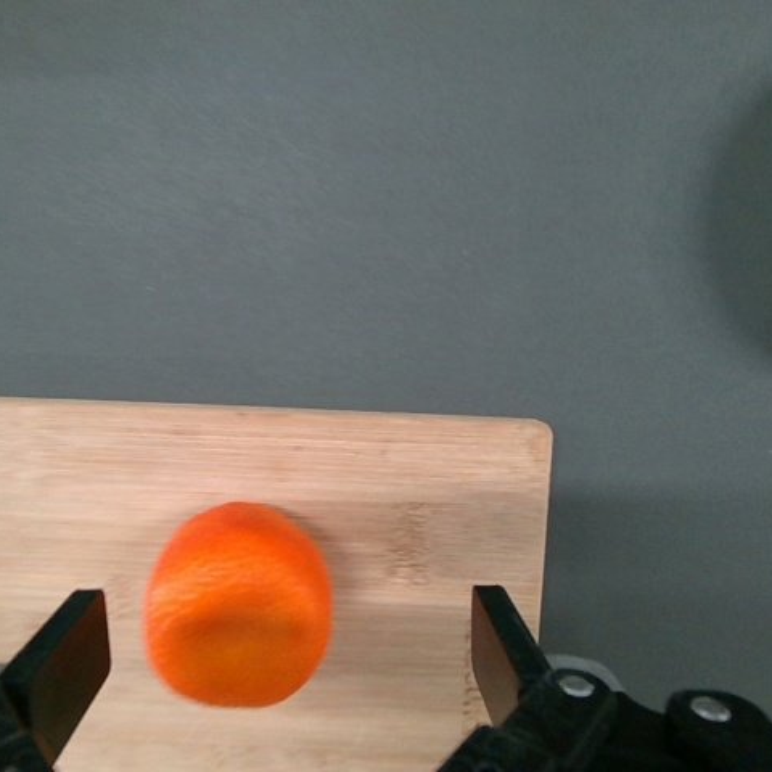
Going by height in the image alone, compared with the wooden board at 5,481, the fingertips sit lower.
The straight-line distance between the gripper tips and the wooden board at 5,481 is 0.163 meters.
